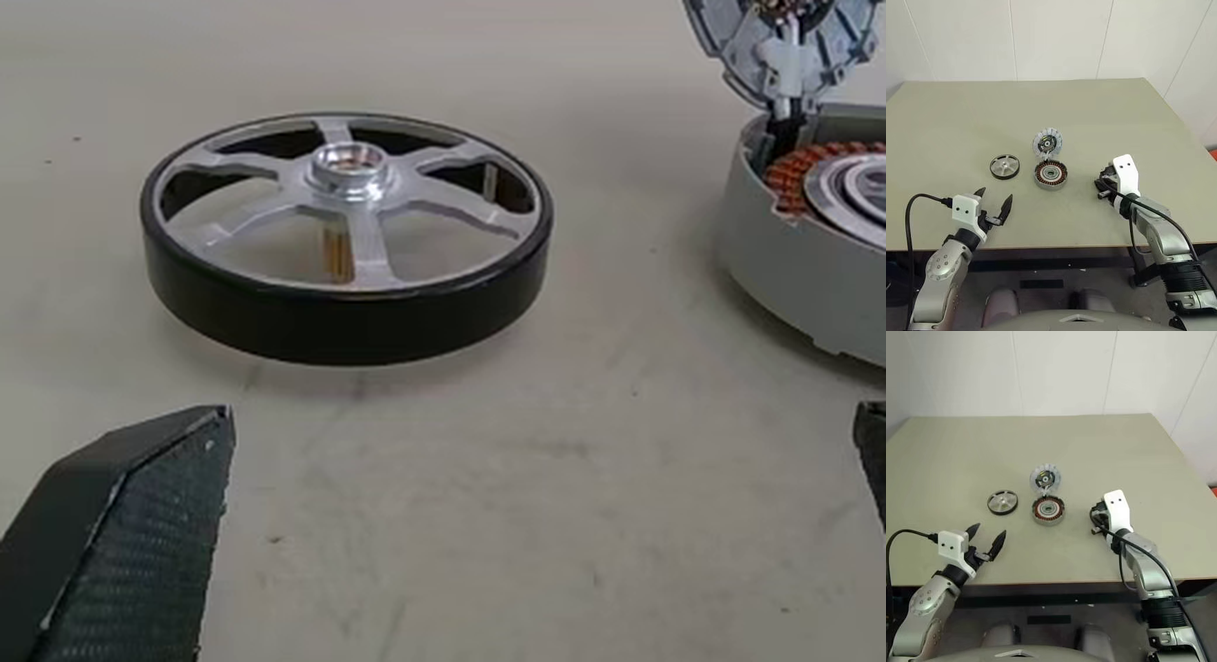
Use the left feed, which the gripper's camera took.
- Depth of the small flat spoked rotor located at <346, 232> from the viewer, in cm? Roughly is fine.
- approx. 20 cm
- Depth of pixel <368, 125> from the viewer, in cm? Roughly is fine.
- approx. 24 cm
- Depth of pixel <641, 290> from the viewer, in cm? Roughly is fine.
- approx. 22 cm
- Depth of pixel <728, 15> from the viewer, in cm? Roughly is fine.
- approx. 24 cm
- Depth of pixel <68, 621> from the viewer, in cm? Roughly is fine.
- approx. 6 cm
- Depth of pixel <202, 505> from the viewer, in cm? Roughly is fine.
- approx. 9 cm
